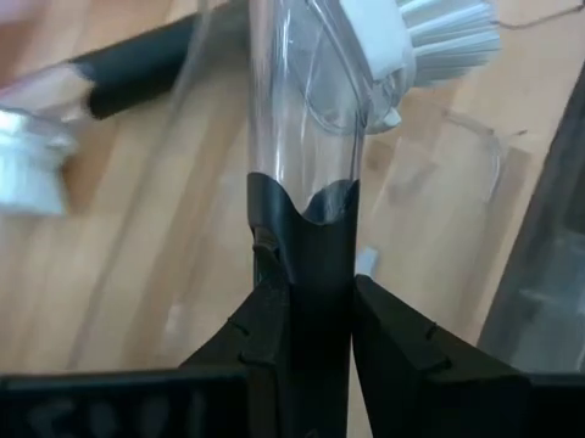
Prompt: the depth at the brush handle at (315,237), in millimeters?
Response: About 91 millimeters.

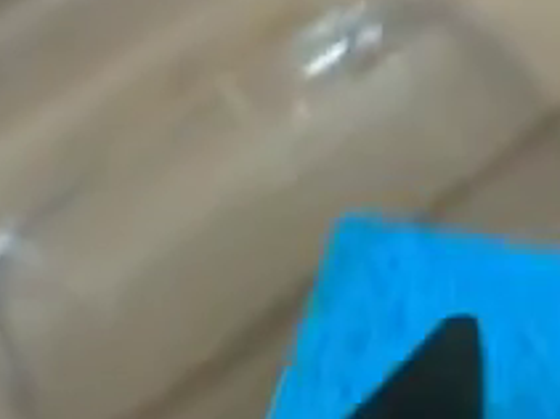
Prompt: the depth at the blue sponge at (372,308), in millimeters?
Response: About 201 millimeters.

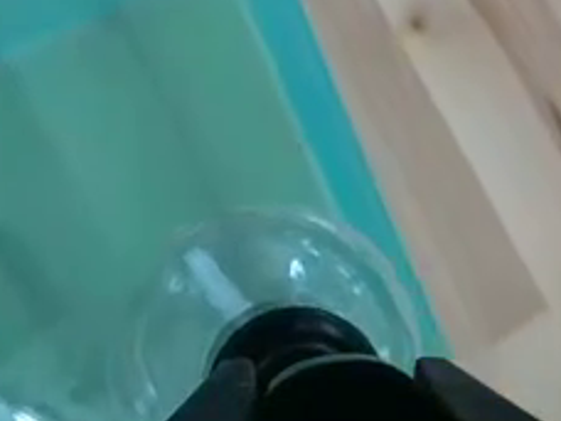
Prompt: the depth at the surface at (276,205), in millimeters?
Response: About 313 millimeters.

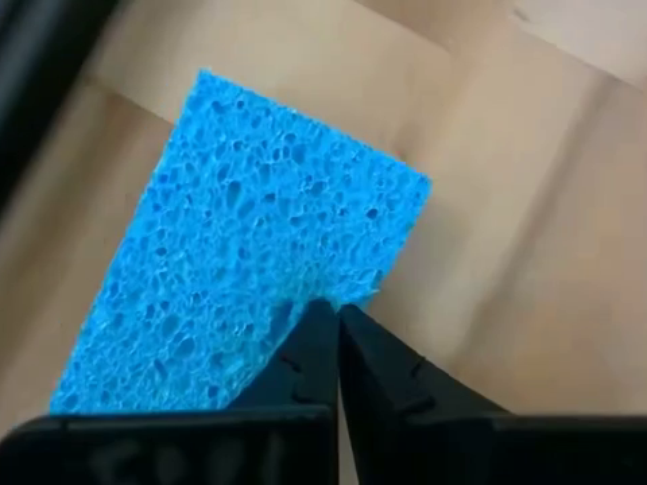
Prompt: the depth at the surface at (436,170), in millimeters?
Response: About 131 millimeters.

